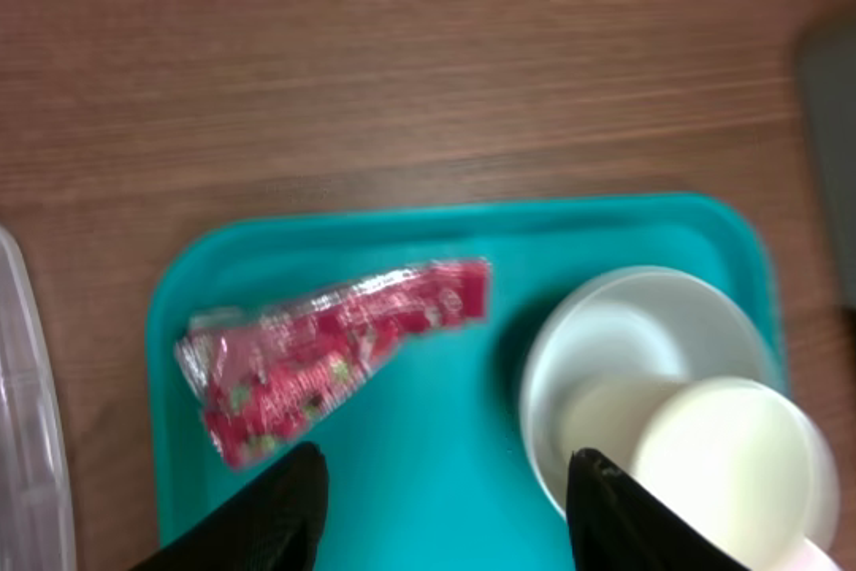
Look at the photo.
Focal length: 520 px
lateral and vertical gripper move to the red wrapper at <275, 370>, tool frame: 7.3 centimetres left / 5.5 centimetres down
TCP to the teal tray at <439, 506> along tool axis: 10.2 centimetres
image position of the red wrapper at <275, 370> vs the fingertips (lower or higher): higher
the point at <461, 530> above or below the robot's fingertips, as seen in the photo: below
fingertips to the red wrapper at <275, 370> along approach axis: 10.8 centimetres
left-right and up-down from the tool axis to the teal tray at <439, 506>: 0.4 centimetres left / 12.8 centimetres down
